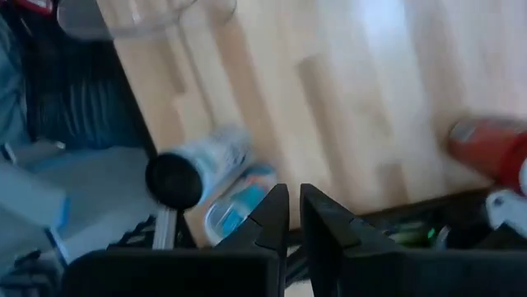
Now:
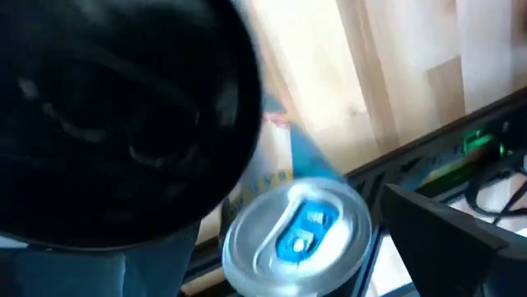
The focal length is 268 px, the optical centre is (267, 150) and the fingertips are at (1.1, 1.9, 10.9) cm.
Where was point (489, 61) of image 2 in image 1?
[423, 167]
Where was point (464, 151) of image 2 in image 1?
[397, 227]
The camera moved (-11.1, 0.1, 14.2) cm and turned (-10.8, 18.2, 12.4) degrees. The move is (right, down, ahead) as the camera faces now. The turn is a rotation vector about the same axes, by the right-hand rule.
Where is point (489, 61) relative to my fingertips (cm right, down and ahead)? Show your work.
Match in image 1: (423, 167)
Lens distortion: small
Without the rotation = (423, 167) rotated by (10.8, -18.2, -12.4) degrees = (321, 95)
Parallax in x = 321 - 489 = -168 px
Pixels from centre = 321 - 267 = 54 px
Depth = (focal length * move right - pixels from centre * move ahead) / parallax = (268 * (-11.1) - 54 * 14.2) / (-168) = (-2974.8 - 766.8) / (-168) = -3741.6 / (-168) = 22.3 cm
Right of the camera ~ 18.7 cm
Down from the camera ~ -7.5 cm
From the fingertips = (right, down, depth) - fingertips = (18.7, -7.5, 22.3) - (1.1, 1.9, 10.9) = (17.6, -9.4, 11.4) cm
Between the fingers? no
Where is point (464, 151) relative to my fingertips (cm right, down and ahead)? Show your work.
Match in image 1: (397, 227)
Lens distortion: small
Without the rotation = (397, 227) rotated by (10.8, -18.2, -12.4) degrees = (308, 153)
Parallax in x = 308 - 464 = -156 px
Pixels from centre = 308 - 267 = 41 px
Depth = (focal length * move right - pixels from centre * move ahead) / parallax = (268 * (-11.1) - 41 * 14.2) / (-156) = (-2974.8 - 582.2) / (-156) = -3557 / (-156) = 22.8 cm
Right of the camera ~ 17.0 cm
Down from the camera ~ 0.1 cm
From the fingertips = (right, down, depth) - fingertips = (17.0, 0.1, 22.8) - (1.1, 1.9, 10.9) = (15.9, -1.8, 11.9) cm
Between the fingers? no
